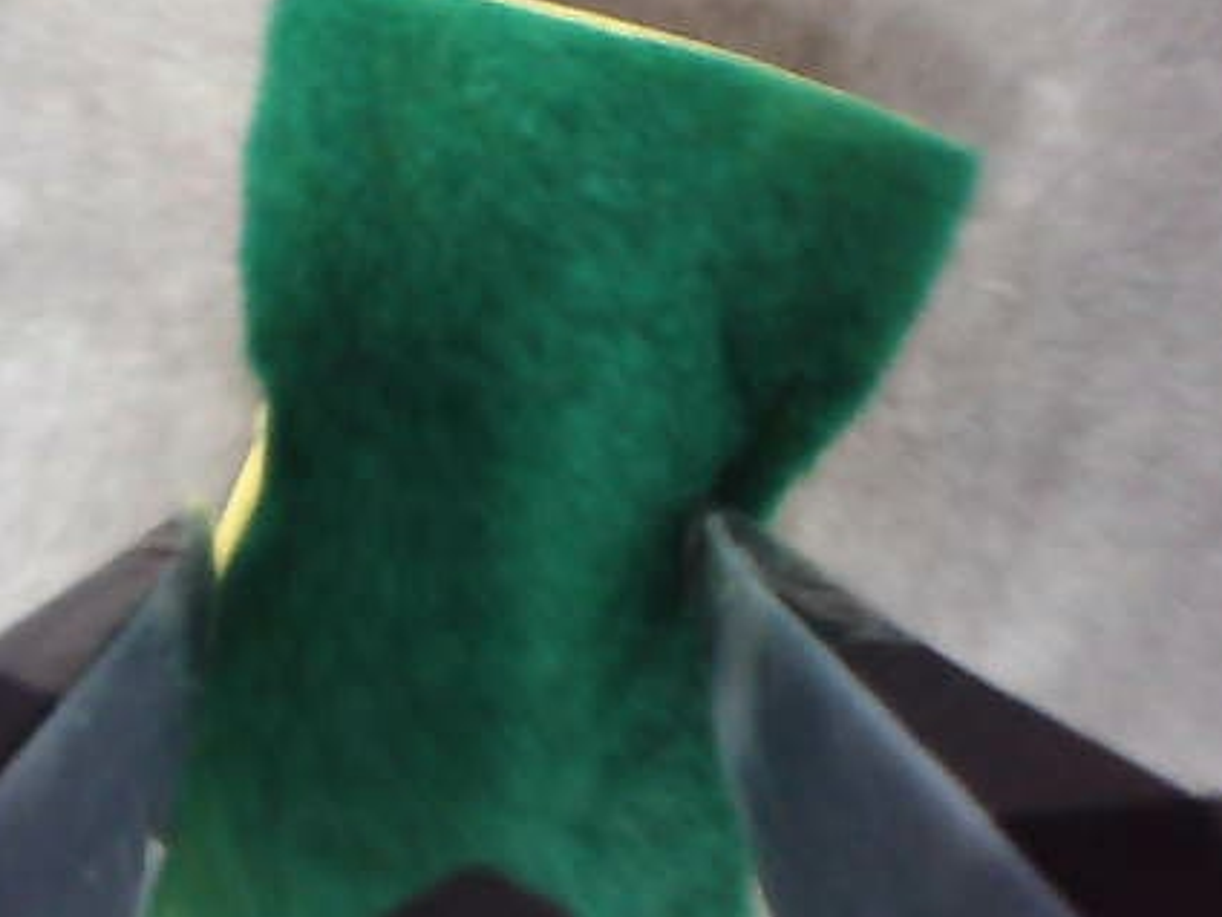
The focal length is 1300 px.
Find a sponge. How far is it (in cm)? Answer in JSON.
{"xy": [586, 272], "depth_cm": 12.2}
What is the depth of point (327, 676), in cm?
12.4
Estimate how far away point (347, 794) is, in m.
0.123
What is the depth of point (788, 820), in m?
0.107
